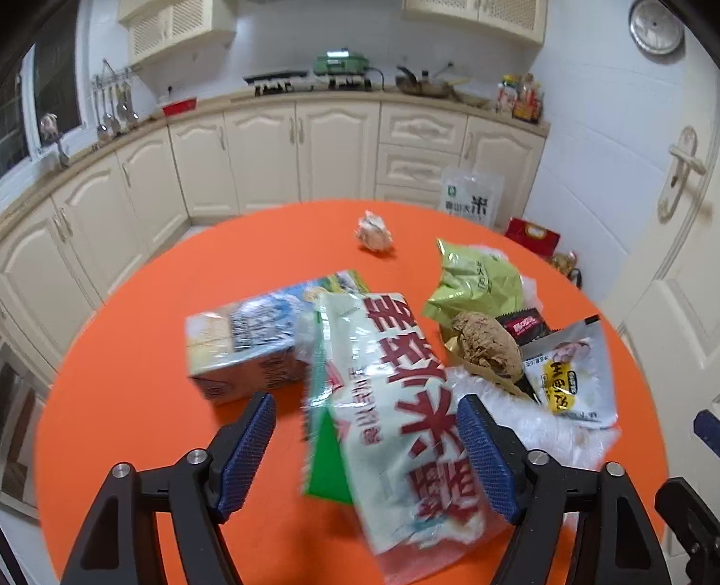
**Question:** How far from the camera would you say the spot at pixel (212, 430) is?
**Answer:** The camera sees the spot at pixel (212, 430) at a depth of 0.141 m.

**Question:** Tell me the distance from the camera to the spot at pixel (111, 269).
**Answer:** In camera coordinates, the spot at pixel (111, 269) has a depth of 1.045 m.

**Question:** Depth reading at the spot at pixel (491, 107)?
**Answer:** The camera depth at the spot at pixel (491, 107) is 1.240 m.

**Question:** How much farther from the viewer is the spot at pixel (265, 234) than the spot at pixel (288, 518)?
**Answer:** The extra depth of the spot at pixel (265, 234) over the spot at pixel (288, 518) is 0.188 m.

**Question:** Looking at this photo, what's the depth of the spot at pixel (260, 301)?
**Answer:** In this image, the depth of the spot at pixel (260, 301) is roughly 0.167 m.

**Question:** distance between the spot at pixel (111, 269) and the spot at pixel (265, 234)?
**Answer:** The direct distance between the spot at pixel (111, 269) and the spot at pixel (265, 234) works out to 1.317 m.

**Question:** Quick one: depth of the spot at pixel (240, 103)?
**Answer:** The estimated depth of the spot at pixel (240, 103) from the camera is 1.177 m.

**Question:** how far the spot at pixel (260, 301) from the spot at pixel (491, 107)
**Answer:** The spot at pixel (260, 301) and the spot at pixel (491, 107) sit about 1.647 m from each other.

